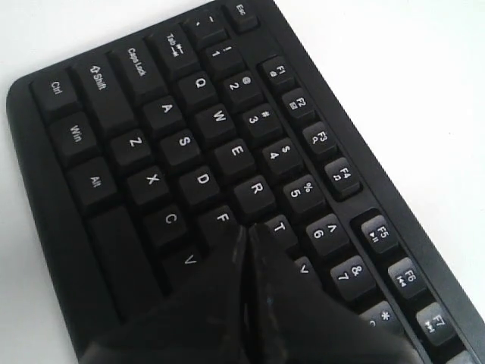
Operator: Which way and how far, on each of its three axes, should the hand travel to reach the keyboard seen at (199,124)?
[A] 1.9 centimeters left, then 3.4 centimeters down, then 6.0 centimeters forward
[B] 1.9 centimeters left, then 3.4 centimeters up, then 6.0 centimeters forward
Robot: B
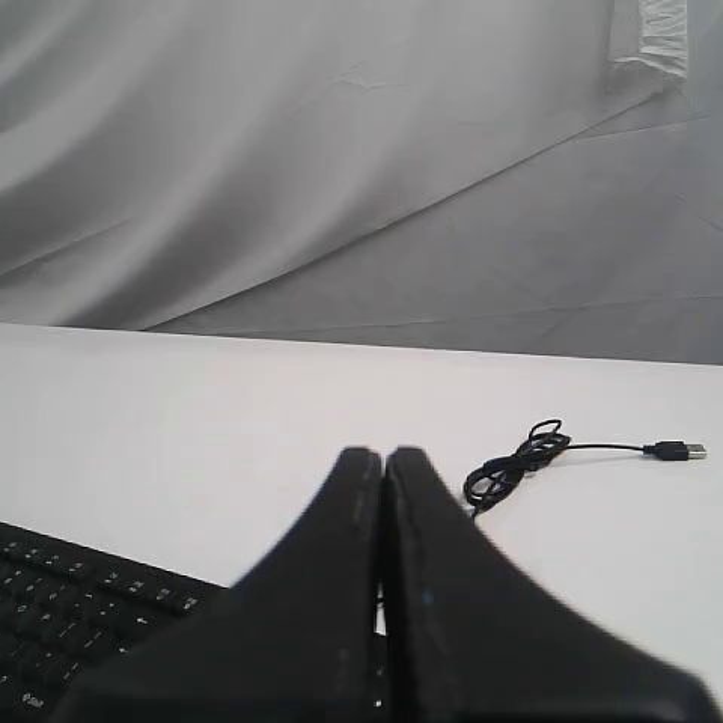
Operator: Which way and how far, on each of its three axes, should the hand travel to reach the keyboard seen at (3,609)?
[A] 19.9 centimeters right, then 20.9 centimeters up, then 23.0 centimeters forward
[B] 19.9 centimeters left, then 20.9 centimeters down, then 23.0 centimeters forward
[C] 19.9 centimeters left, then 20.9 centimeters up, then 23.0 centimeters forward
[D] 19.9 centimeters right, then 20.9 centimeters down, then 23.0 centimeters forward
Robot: B
